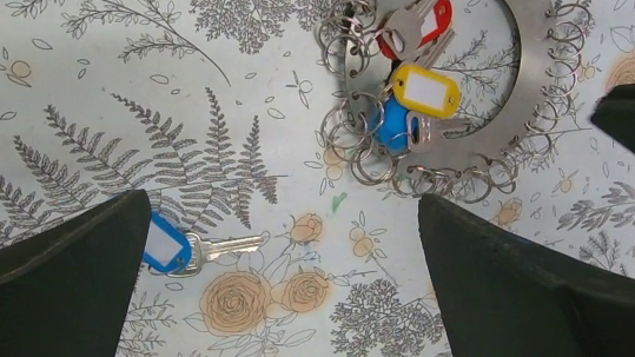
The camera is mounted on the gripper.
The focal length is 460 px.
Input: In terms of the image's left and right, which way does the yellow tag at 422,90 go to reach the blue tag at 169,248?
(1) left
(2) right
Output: (1)
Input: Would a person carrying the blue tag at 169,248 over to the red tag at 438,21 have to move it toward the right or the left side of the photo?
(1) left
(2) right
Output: (2)
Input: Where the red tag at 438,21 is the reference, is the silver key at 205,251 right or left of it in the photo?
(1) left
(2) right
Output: (1)
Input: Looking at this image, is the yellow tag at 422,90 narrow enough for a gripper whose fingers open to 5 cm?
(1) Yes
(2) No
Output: (1)
